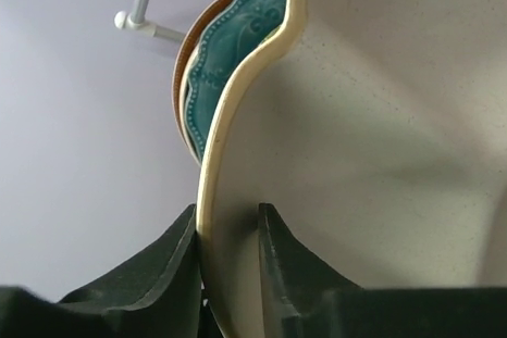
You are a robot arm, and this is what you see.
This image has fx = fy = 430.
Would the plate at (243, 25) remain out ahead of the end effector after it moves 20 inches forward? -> no
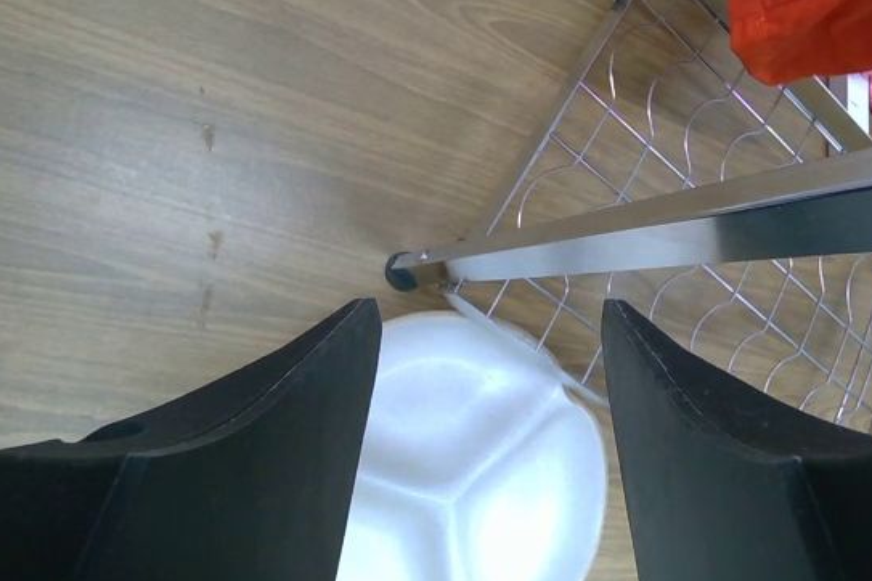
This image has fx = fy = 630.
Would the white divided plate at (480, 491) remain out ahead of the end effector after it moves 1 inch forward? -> yes
